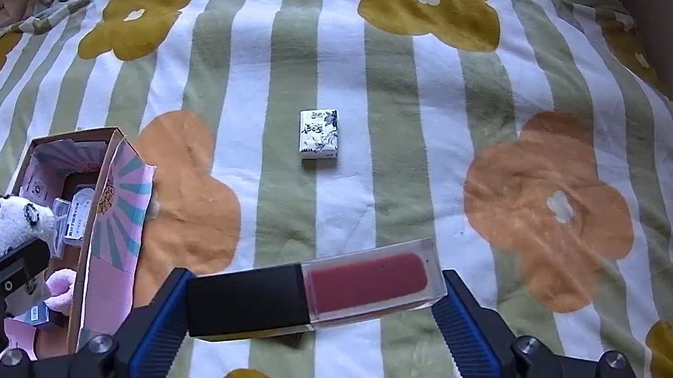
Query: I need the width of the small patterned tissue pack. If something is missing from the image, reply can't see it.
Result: 4.8 centimetres
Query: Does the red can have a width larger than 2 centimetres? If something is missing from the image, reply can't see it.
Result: can't see it
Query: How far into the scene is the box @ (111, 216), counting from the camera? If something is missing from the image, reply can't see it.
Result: 34.1 centimetres
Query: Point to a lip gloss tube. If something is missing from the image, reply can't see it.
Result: (312, 294)
